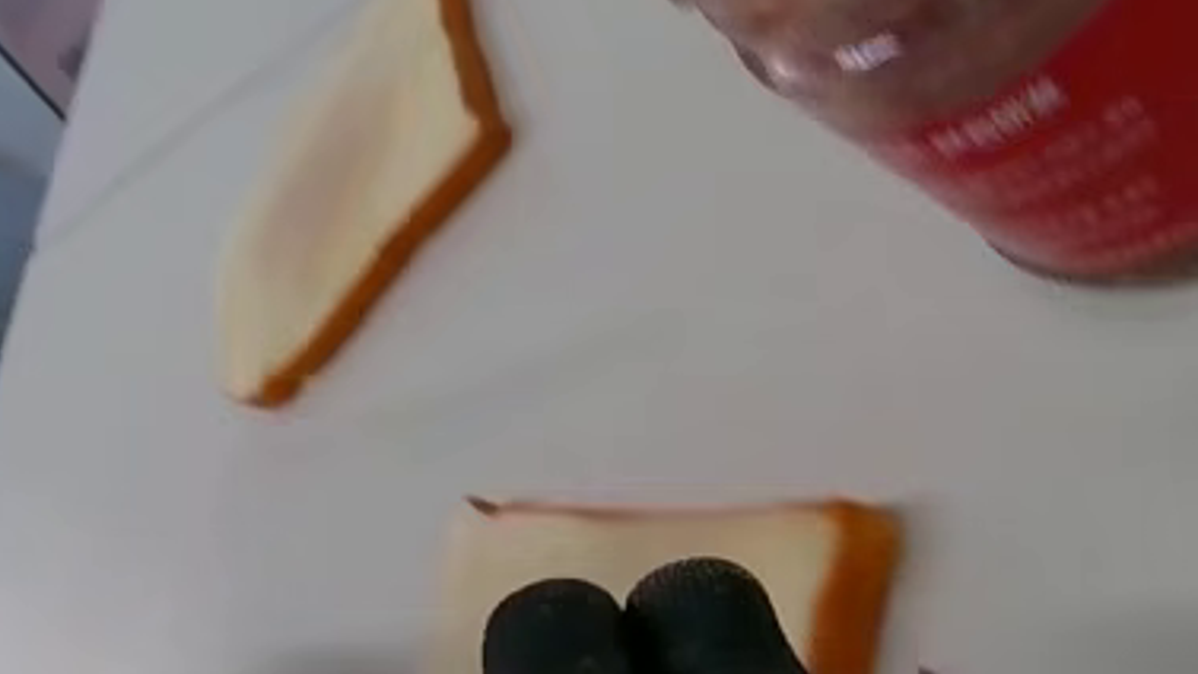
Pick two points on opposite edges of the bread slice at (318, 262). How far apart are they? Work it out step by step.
Physical span ≈ 12.8 cm
Opposite edges: (234, 396), (473, 20)
Span in the image = √((473 − 234)² + (396 − 20)²) = 446 px
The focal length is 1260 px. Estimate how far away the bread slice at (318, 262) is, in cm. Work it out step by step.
Depth = focal length × physical span / span in the image = 1260 × 12.8 / 446 = 36.2 cm
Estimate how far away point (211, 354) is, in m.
0.435
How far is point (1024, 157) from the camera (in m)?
0.140
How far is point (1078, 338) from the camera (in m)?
0.175
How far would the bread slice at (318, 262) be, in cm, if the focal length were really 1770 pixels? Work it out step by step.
Depth = focal length × physical span / span in the image = 1770 × 12.8 / 446 = 50.8 cm
